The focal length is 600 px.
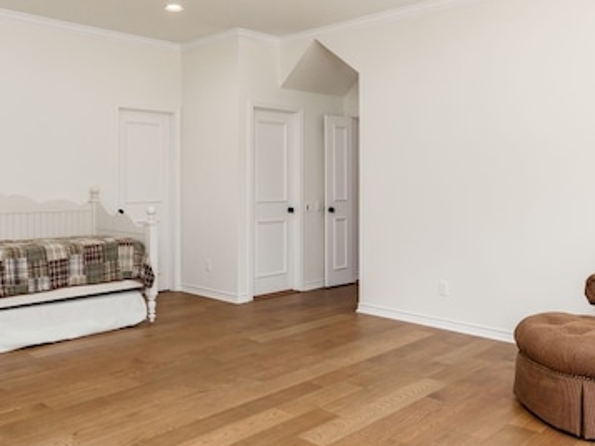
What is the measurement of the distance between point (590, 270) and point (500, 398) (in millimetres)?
1309

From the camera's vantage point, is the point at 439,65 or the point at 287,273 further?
the point at 287,273

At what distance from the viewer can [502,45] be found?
439 cm

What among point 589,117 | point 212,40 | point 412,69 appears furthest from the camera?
point 212,40

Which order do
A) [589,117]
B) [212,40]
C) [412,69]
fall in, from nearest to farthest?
[589,117] → [412,69] → [212,40]

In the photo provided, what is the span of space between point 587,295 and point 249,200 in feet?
10.2

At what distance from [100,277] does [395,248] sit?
7.90 feet

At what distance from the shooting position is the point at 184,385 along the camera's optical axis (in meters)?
3.46

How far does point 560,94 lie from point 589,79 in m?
0.20

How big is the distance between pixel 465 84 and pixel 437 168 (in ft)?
2.26

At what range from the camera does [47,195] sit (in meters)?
5.18

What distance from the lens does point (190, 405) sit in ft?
10.4

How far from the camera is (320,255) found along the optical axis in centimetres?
657

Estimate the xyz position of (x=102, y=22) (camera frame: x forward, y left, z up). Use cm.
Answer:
(518, 175, 180)

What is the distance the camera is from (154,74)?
232 inches

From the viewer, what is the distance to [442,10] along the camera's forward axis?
4.66 meters

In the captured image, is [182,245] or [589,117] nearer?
[589,117]

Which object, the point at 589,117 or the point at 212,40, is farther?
the point at 212,40

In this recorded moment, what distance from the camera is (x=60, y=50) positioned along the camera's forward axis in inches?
204

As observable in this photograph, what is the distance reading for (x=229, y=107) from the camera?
18.6 feet

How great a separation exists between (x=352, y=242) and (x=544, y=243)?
2.85 metres

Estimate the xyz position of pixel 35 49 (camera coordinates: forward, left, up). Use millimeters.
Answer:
(5018, 2276, 1515)

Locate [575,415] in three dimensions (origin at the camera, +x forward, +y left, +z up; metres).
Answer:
(2.84, -1.25, -0.86)
